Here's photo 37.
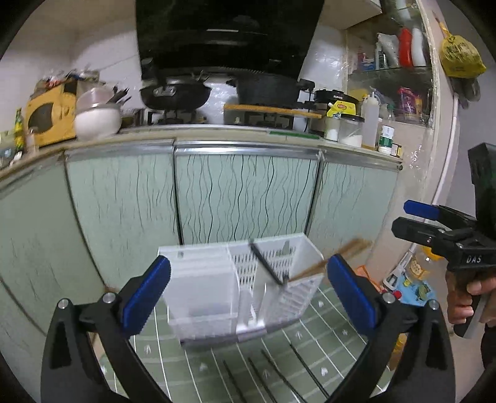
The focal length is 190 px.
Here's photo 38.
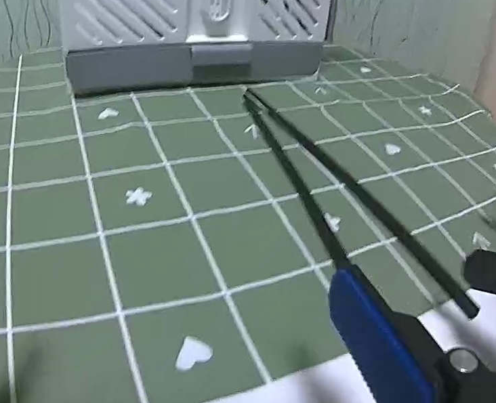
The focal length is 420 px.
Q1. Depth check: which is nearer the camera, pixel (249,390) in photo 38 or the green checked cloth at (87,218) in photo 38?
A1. pixel (249,390) in photo 38

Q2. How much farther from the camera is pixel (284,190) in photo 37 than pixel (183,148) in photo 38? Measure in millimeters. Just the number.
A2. 334

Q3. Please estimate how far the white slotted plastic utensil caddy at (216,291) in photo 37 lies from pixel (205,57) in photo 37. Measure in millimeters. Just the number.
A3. 1045

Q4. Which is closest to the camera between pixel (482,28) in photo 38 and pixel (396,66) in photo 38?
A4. pixel (396,66) in photo 38

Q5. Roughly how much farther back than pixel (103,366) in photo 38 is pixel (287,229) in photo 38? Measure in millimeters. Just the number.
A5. 78

